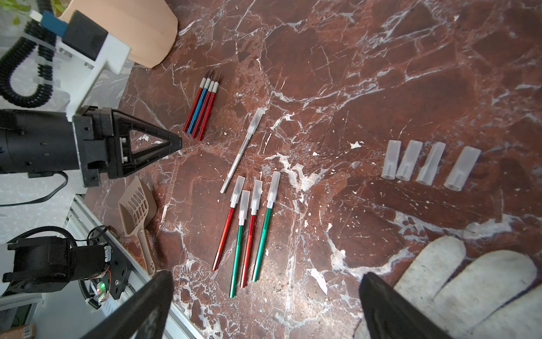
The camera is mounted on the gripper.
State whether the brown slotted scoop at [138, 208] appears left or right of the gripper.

From what I can see, left.

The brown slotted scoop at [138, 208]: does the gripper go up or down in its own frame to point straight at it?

Shift down.

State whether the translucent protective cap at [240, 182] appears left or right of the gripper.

From what I can see, left.

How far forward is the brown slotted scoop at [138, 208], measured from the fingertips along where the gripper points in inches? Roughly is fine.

Roughly 11 in.

